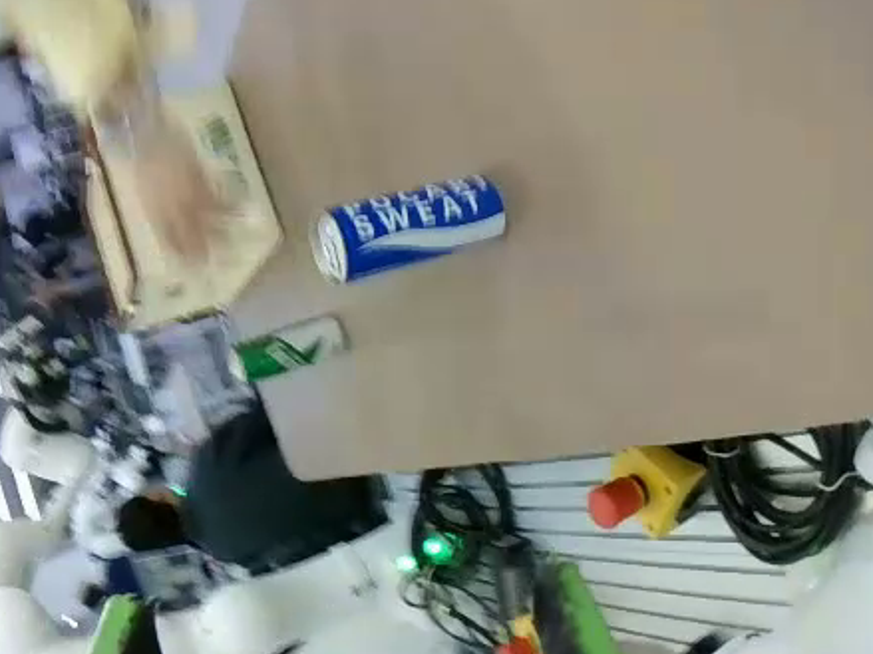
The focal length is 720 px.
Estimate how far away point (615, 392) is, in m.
0.461
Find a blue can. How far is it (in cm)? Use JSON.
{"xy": [388, 231], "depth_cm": 46.2}
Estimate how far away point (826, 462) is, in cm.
42.9
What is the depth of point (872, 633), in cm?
31.3
